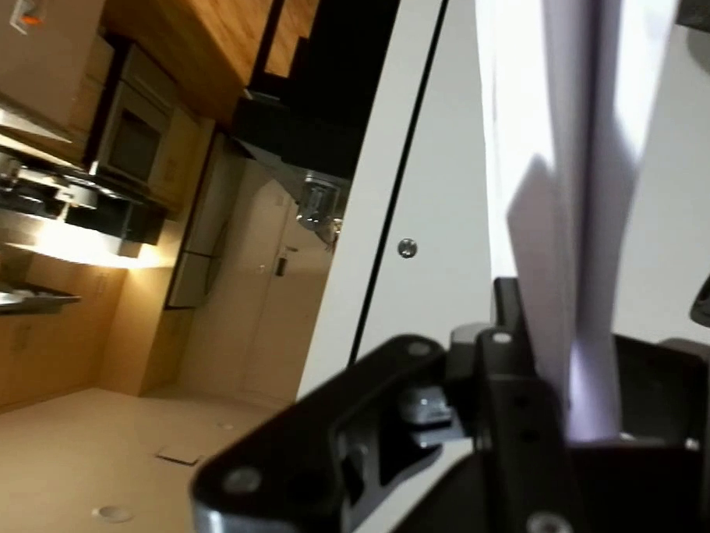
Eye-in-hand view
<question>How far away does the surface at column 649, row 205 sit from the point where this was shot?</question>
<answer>1.87 m</answer>
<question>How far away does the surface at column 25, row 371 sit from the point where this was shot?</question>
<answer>4.44 m</answer>
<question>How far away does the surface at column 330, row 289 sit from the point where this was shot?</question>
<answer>1.92 m</answer>
